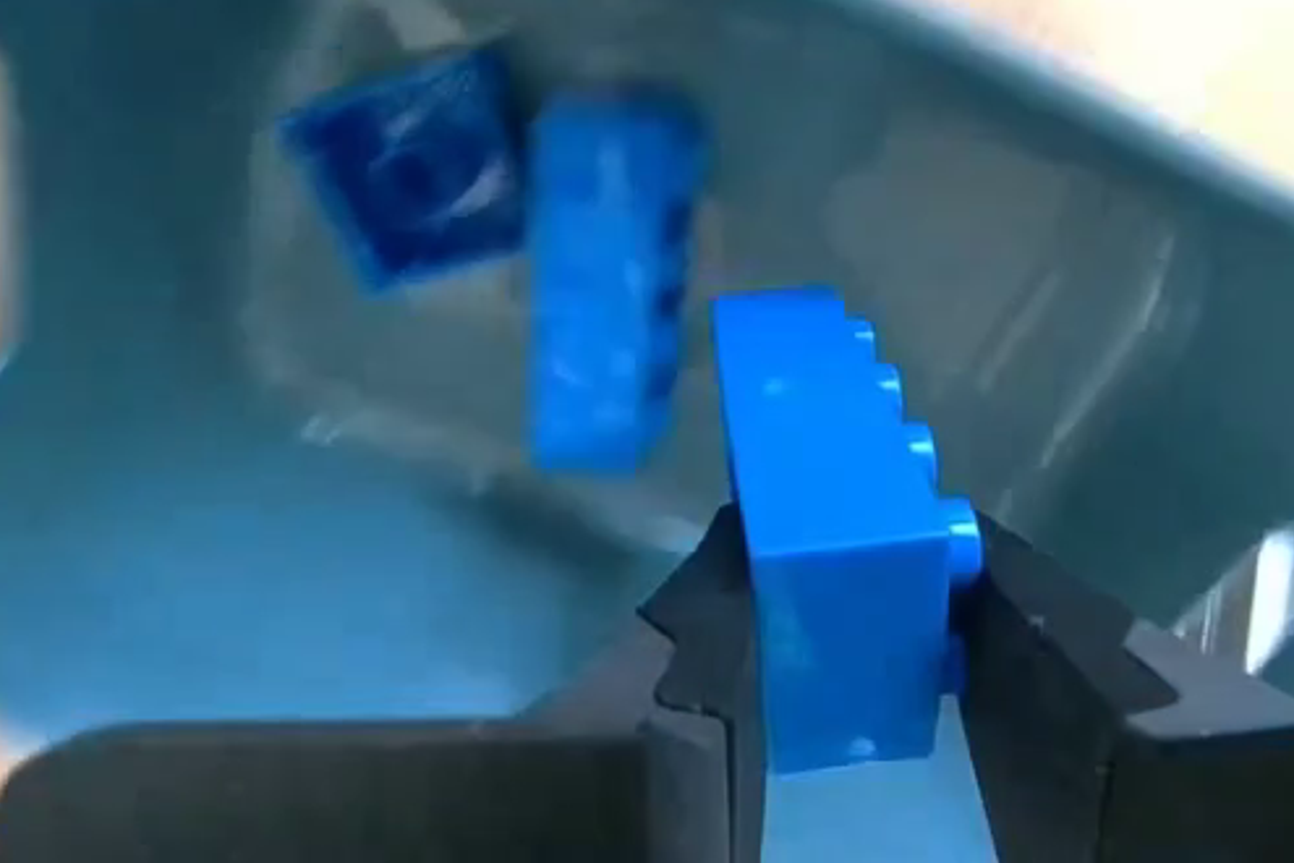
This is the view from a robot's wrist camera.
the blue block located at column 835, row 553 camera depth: 7.8 cm
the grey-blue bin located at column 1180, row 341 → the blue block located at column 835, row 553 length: 13.4 cm
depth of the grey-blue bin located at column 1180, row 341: 18.1 cm
